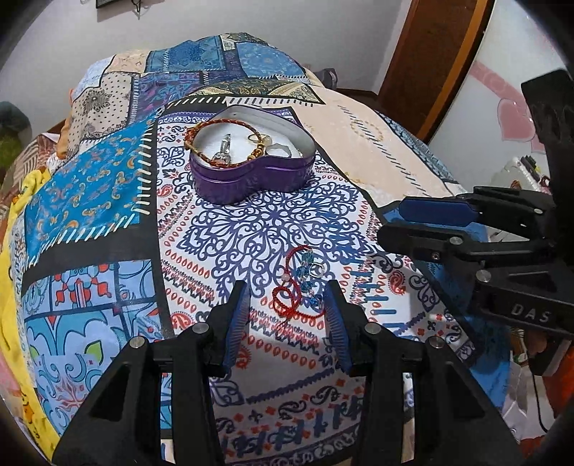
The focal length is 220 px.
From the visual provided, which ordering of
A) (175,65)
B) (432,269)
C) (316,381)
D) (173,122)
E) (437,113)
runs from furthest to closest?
(437,113)
(175,65)
(173,122)
(432,269)
(316,381)

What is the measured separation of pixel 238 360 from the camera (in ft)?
0.338

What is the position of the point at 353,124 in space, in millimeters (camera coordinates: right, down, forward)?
(96, -155, 285)

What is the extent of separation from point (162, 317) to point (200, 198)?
9.4 centimetres

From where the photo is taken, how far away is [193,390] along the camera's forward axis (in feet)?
0.157

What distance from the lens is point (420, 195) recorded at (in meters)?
0.210

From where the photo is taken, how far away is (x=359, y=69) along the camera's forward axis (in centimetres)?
153.7

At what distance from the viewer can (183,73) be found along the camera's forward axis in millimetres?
433

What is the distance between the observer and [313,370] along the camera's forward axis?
100 millimetres

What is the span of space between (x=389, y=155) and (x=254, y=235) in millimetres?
217

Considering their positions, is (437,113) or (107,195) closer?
(107,195)

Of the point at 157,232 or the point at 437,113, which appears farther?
the point at 437,113

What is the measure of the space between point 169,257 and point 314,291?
0.321 feet

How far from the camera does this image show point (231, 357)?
0.073 m

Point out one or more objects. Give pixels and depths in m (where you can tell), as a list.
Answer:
- wooden door (430, 53)
- red-gold bracelet (215, 125)
- purple heart-shaped tin (250, 179): 0.154 m

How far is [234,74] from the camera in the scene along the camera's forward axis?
1.664 feet

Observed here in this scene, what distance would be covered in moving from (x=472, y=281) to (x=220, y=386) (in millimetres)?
133

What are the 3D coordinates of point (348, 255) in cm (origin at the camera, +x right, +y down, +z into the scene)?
(4.1, 1.6, 14.4)
